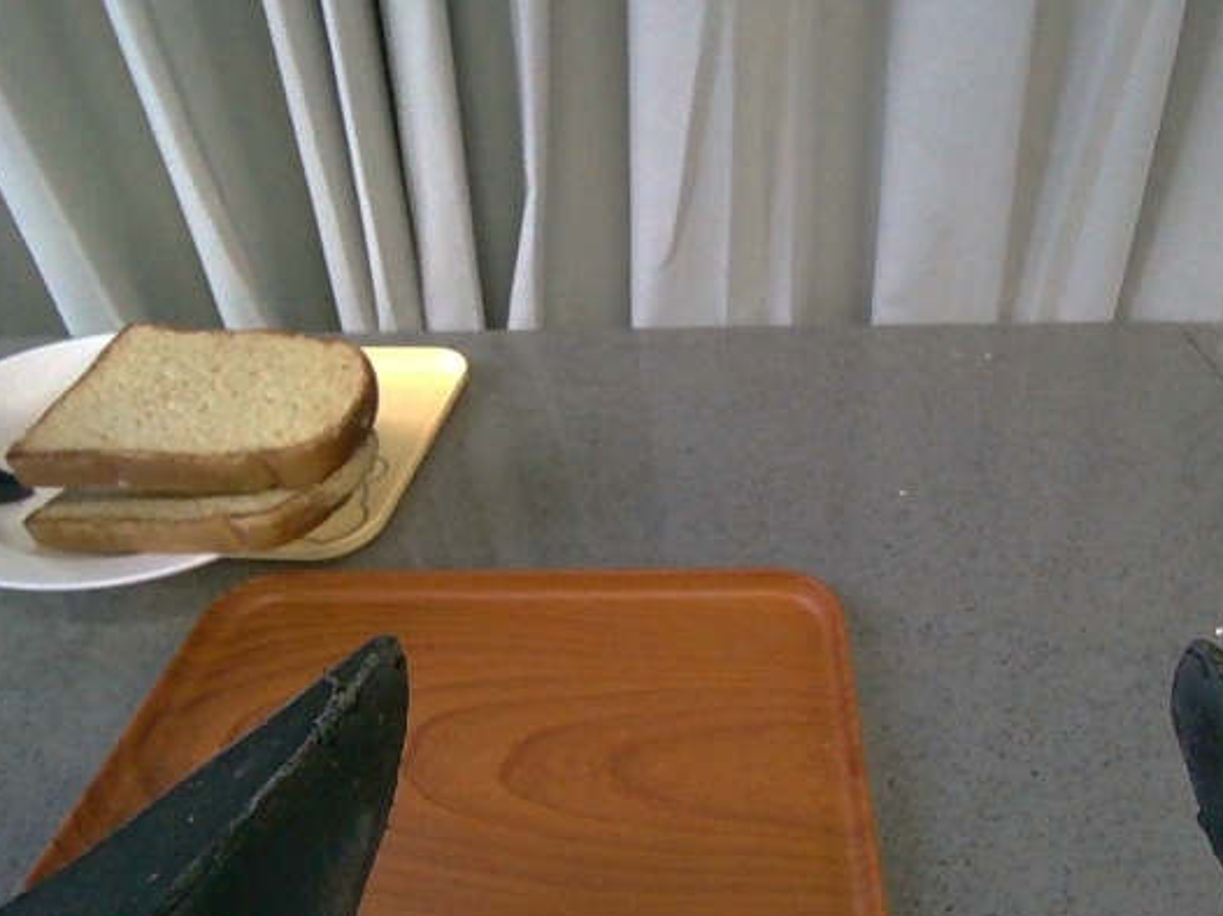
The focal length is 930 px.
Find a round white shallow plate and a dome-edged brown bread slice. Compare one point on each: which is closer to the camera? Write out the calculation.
Round white shallow plate: pixel (12, 389), depth ~ 55.1 cm
Dome-edged brown bread slice: pixel (194, 412), depth ~ 44.2 cm
Depths: 44.2 < 55.1
Closer: dome-edged brown bread slice
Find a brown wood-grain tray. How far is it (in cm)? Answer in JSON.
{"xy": [633, 819], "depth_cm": 35.2}
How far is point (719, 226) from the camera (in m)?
0.65
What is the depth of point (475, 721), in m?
0.39
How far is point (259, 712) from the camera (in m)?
0.40
